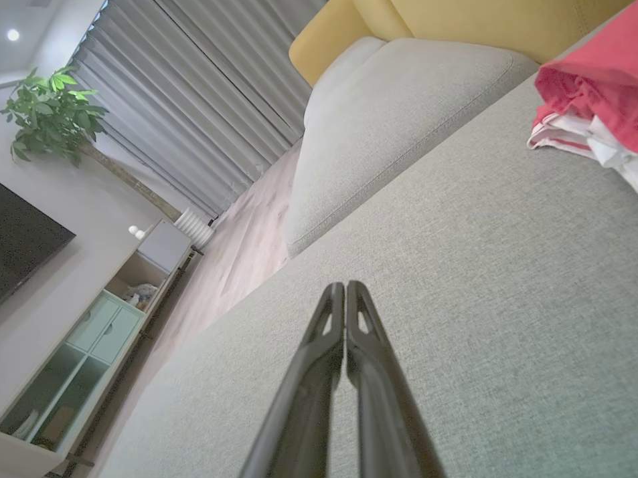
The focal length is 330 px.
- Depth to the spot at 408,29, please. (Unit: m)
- About 1.375 m
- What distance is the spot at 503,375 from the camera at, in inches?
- About 6.2 in
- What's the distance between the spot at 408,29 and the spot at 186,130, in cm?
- About 288.9 cm
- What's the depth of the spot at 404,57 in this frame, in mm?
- About 911 mm
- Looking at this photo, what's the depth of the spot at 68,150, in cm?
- About 297.5 cm
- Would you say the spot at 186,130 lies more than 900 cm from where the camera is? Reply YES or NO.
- NO
